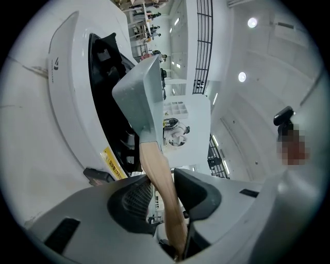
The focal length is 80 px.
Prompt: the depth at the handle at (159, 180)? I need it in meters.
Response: Its depth is about 0.085 m.

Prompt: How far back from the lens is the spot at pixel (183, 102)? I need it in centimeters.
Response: I'd say 361.3 cm.

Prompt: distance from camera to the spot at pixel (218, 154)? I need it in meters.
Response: I'd estimate 3.846 m.

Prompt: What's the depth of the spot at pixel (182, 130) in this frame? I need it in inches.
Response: Around 79.4 in.

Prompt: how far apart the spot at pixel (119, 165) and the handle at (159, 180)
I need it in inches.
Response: I get 2.5 in.

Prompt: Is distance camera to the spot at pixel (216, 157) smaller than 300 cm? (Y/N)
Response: N

